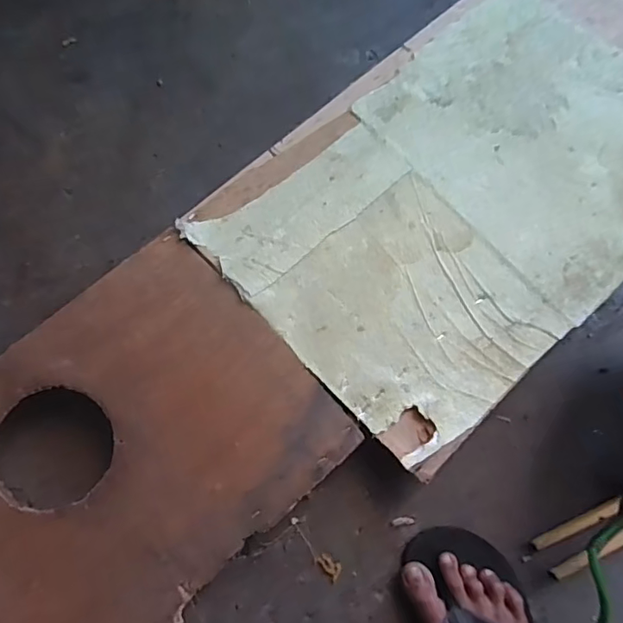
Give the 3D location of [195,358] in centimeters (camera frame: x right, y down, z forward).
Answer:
(-12.6, 5.2, 56.5)

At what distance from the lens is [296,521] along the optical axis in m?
0.57

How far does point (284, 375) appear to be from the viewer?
0.57m

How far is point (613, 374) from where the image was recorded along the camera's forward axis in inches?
25.26

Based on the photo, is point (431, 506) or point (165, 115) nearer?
point (431, 506)

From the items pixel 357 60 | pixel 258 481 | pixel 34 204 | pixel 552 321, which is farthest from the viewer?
pixel 357 60

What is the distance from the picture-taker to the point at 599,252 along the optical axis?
2.108ft

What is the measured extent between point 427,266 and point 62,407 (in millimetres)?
442

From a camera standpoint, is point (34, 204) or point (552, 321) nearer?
point (552, 321)

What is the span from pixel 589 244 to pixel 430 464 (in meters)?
0.33

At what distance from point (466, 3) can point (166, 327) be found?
0.59 meters

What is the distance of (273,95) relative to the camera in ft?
2.47

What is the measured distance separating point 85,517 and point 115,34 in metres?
0.66

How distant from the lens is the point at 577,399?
63.3cm

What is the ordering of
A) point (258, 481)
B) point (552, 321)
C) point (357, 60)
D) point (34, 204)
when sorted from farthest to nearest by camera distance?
1. point (357, 60)
2. point (34, 204)
3. point (552, 321)
4. point (258, 481)

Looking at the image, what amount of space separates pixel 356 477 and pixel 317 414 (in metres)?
0.09

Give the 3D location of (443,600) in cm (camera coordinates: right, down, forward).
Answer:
(13.3, 29.7, 53.2)

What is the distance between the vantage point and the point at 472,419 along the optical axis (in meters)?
0.57

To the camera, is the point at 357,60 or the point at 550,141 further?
the point at 357,60

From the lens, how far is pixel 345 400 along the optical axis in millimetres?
568

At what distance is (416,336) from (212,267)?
0.24 metres

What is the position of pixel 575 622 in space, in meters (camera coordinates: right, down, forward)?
(0.276, 0.327, 0.549)

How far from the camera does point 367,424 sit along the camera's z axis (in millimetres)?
561
